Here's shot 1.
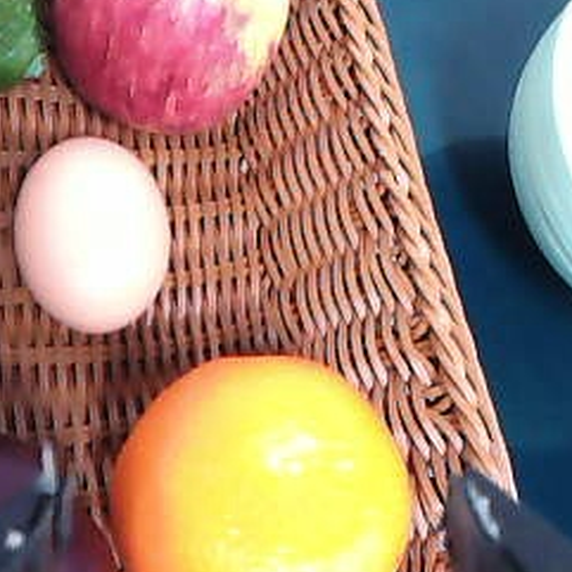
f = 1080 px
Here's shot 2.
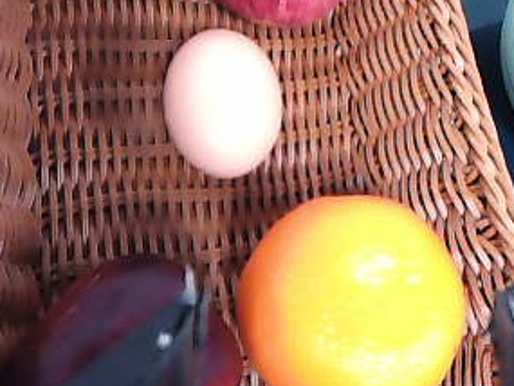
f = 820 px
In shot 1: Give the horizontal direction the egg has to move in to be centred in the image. right
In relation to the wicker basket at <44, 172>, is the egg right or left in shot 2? right
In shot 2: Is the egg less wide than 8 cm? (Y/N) Y
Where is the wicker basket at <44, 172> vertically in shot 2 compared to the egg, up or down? down
